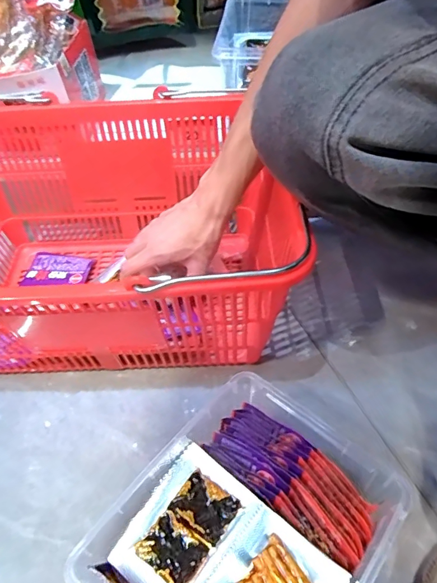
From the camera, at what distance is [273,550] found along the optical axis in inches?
11.75

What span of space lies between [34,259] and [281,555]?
506 mm

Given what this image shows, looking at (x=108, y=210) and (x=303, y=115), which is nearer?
(x=303, y=115)

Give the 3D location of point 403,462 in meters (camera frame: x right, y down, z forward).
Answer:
(0.186, 0.172, 0.433)

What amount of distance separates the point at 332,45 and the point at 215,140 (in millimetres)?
306

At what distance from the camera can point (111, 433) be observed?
0.463 metres

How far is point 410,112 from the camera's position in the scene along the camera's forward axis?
10.17 inches

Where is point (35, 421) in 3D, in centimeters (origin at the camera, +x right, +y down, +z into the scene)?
(-20.1, 14.3, 47.3)

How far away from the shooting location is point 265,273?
12.71 inches

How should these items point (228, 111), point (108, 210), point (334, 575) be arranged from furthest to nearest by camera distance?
1. point (108, 210)
2. point (228, 111)
3. point (334, 575)

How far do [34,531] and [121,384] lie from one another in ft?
0.542

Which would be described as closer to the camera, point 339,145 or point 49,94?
point 339,145

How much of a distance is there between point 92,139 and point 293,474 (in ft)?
1.498

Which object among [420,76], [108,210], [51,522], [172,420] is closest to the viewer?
[420,76]

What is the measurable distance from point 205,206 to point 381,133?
22.1 cm

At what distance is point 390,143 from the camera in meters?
0.263

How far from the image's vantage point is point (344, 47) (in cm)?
25.7

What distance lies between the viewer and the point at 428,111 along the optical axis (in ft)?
0.859

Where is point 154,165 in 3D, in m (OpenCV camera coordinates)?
(-0.083, -0.165, 0.567)

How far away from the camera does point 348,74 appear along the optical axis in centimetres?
25.4

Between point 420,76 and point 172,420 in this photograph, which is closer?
point 420,76

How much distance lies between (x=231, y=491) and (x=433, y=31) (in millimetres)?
334

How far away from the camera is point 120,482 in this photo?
16.88 inches
